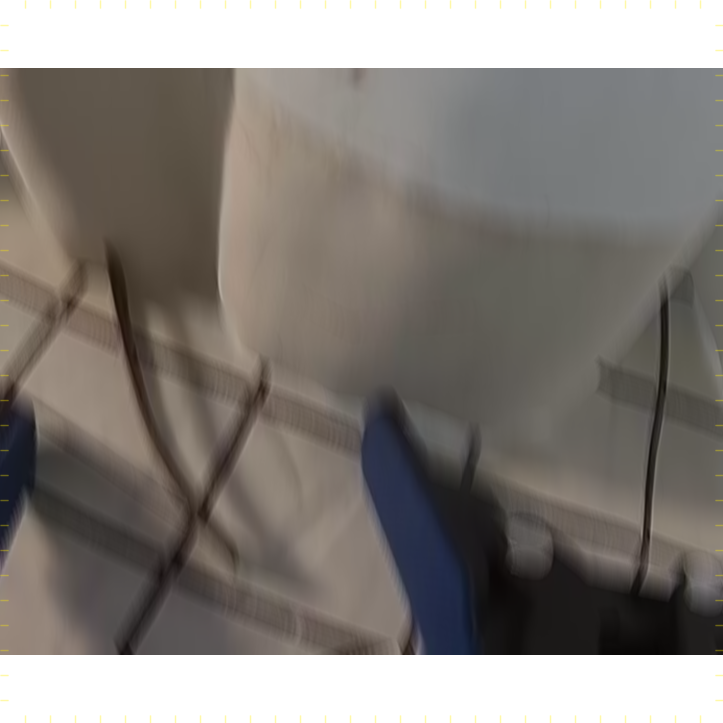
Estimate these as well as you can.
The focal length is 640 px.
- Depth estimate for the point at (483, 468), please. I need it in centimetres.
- 13.5 centimetres.
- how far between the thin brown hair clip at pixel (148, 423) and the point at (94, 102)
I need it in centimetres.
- 6.4 centimetres.
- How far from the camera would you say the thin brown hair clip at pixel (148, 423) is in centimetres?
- 12.3 centimetres.
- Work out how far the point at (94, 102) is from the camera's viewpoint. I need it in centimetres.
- 8.5 centimetres.
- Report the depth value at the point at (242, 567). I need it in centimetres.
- 11.6 centimetres.
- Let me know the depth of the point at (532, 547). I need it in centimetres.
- 8.6 centimetres.
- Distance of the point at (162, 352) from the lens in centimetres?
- 13.0 centimetres.
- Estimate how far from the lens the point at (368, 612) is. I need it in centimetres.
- 11.7 centimetres.
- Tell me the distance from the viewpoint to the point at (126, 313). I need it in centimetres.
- 12.7 centimetres.
